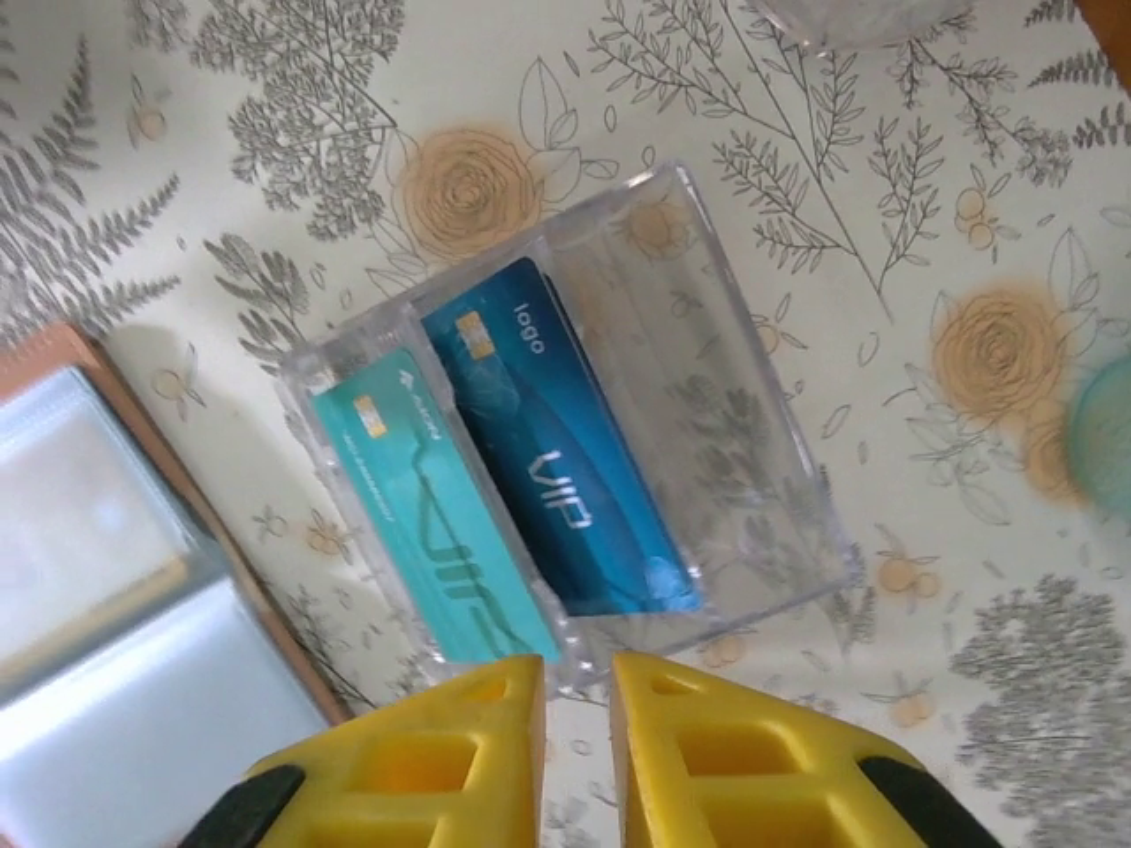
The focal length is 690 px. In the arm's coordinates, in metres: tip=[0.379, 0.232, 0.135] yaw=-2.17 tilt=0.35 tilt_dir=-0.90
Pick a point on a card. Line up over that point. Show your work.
Card: pixel (548, 437)
Spot straight below the gripper: (539, 529)
Gap right in the image ≈ 0.002 m
Gap up in the image ≈ 0.024 m
Image right, in the arm's axes = (cos(yaw), sin(yaw)) = (cos(-2.17), sin(-2.17)) = (-0.564, -0.826)
Image up, in the arm's axes = (-sin(yaw), cos(yaw)) = (0.826, -0.564)
Move = gap right * image right + gap up * image up = 0.002 * (-0.564, -0.826) + 0.024 * (0.826, -0.564) = (0.019, -0.015) m
Target = tip + move = (0.379, 0.232) + (0.019, -0.015) = (0.398, 0.217) m
Length of the move = sqrt(0.019^2 + (-0.015)^2) = 0.024 m
Lined up to begin with (within 0.02 m)? 0.024 >= 0.02, so no
